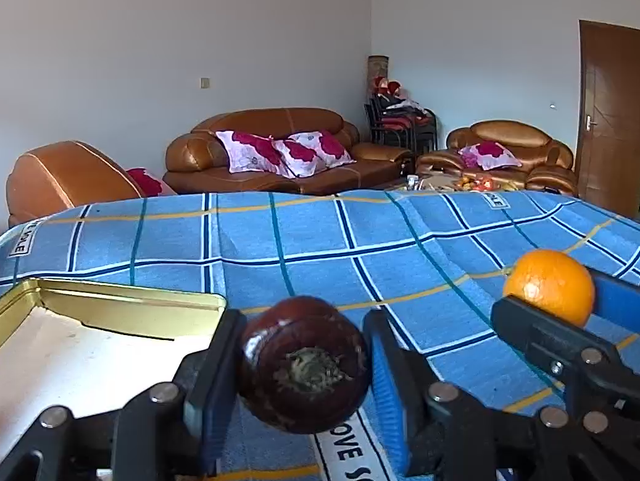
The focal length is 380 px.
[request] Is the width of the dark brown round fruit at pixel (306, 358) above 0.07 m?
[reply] no
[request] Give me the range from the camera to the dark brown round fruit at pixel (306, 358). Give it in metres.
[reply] 0.094 m
